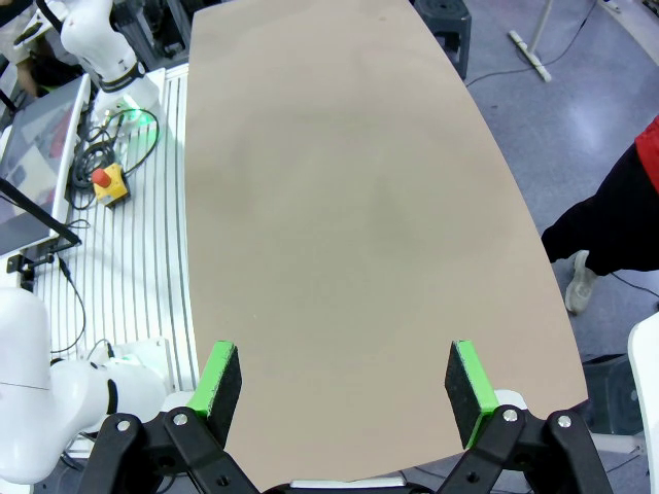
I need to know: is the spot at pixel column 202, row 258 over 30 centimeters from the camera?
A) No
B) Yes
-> B)
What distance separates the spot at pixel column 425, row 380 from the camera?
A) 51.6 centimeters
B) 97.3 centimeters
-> A)
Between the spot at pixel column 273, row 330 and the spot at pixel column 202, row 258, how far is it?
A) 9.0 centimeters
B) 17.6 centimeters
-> B)
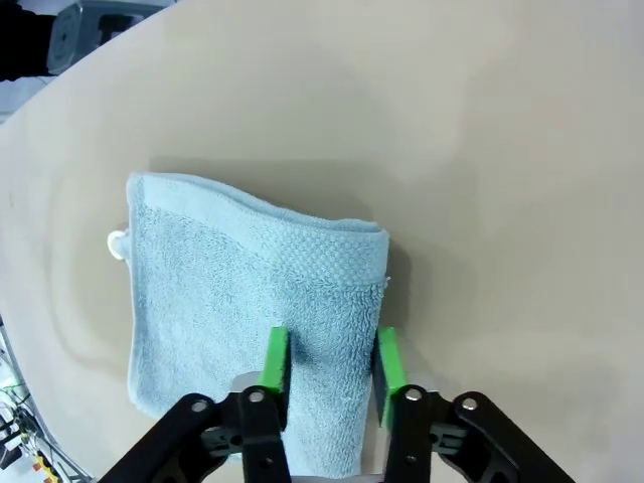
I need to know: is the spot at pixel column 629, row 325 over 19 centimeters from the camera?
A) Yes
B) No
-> B)
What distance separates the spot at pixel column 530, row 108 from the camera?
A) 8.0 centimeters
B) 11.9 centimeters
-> B)
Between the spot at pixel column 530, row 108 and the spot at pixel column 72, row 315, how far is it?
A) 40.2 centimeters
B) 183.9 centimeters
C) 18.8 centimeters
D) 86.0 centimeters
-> A)
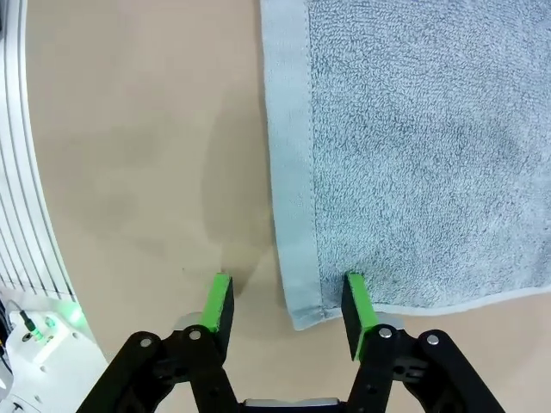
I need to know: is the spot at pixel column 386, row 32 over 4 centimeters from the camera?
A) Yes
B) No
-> A)
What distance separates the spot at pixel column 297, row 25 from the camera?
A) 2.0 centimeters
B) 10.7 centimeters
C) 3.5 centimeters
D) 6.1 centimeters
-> B)
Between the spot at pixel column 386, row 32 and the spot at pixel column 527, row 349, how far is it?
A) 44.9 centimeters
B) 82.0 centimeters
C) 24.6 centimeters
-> C)
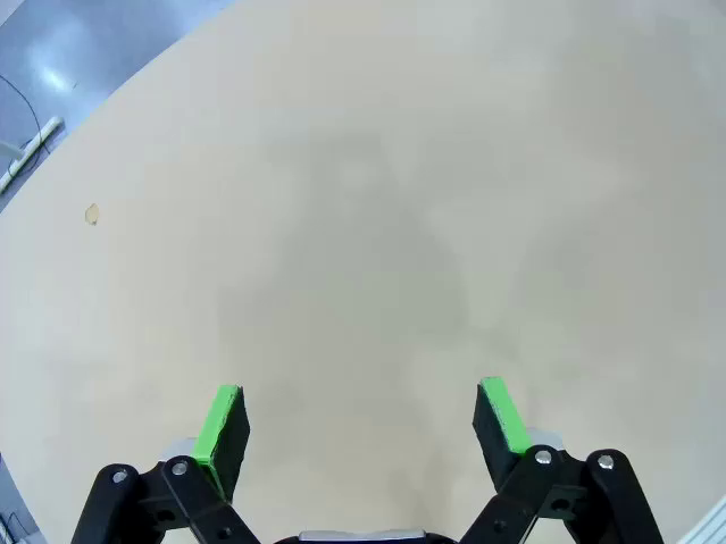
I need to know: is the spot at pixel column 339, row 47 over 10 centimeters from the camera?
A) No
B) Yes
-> B)
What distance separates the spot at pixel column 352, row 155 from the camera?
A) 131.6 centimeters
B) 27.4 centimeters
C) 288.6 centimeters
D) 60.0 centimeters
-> B)
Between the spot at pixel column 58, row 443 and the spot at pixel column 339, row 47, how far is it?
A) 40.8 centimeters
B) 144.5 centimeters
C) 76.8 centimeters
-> A)
